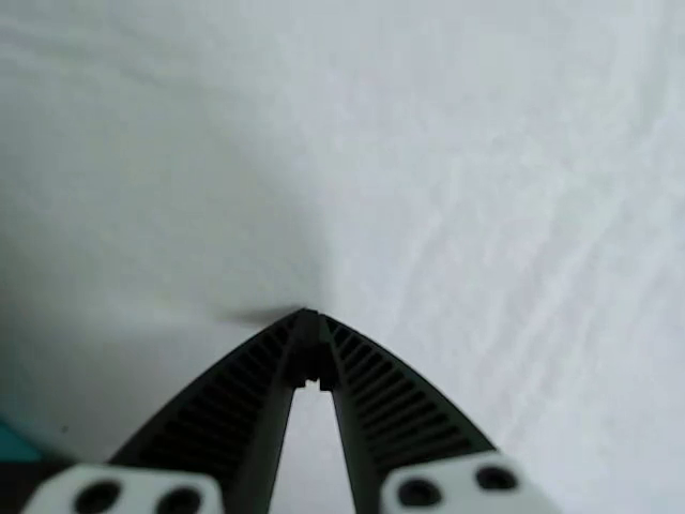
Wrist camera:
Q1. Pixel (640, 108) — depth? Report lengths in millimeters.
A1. 102 millimeters

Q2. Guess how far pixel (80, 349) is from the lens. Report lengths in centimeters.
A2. 12.9 centimeters

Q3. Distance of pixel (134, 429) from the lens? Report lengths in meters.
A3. 0.141 meters

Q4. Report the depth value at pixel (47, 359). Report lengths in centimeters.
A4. 13.0 centimeters

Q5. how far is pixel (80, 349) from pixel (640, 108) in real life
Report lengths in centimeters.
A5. 14.6 centimeters

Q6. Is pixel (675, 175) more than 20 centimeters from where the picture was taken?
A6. Nope

